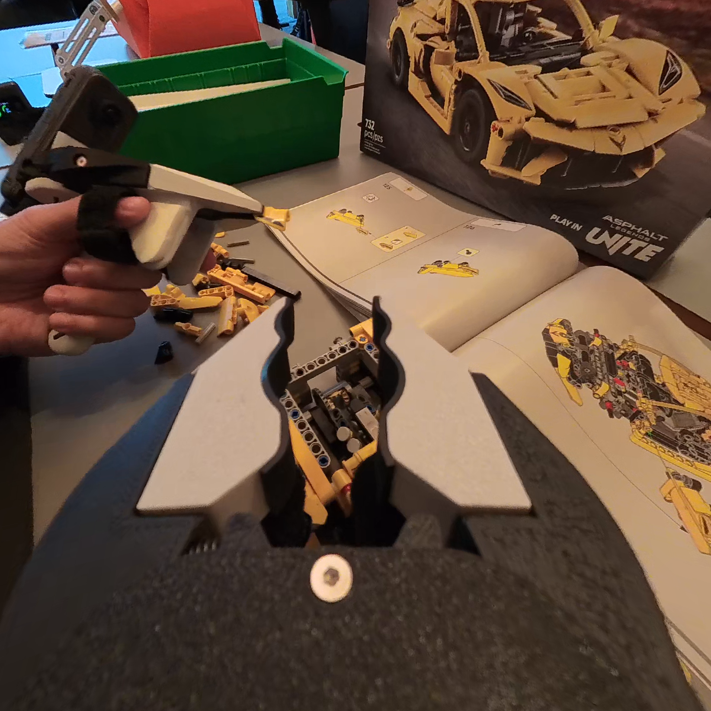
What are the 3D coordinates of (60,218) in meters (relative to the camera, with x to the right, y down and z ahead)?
(-0.169, -0.079, 0.186)

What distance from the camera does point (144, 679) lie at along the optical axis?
1.64 inches

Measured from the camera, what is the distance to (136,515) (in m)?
0.061

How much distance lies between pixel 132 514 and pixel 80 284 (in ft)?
0.681

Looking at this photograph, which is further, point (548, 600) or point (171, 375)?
point (171, 375)

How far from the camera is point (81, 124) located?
229mm

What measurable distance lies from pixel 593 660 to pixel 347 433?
0.155 metres

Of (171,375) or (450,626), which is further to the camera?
(171,375)

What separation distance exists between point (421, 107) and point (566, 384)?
34.4 cm

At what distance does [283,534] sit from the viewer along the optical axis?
0.565 ft

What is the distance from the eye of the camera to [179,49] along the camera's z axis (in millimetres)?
712

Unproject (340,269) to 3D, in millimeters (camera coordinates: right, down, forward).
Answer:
(-16, -85, 335)

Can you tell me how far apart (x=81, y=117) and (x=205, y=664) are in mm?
327

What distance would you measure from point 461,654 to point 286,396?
171 mm

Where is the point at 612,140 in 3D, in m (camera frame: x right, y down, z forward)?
(0.210, -0.178, 0.289)

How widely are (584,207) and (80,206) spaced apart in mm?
397

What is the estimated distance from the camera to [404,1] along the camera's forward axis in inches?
13.52

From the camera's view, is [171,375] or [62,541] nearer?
[62,541]

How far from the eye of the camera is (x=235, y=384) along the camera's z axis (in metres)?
0.089

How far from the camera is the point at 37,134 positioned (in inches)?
8.67

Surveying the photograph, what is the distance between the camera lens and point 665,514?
214 millimetres
